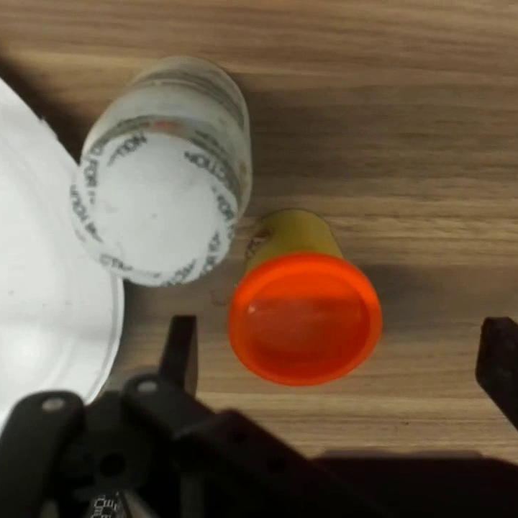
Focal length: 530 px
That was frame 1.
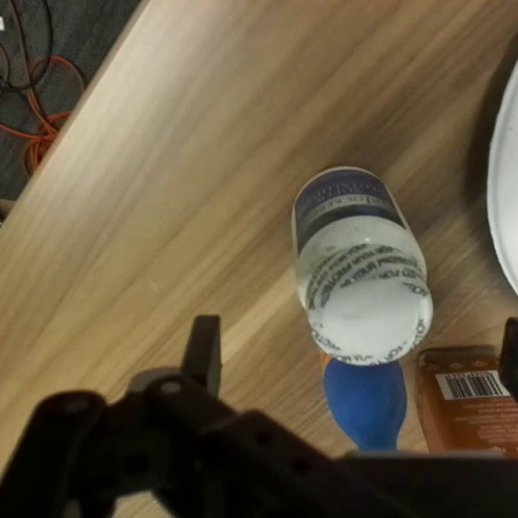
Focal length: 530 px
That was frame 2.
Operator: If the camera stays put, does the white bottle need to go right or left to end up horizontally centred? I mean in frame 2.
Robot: left
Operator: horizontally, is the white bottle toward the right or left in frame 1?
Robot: left
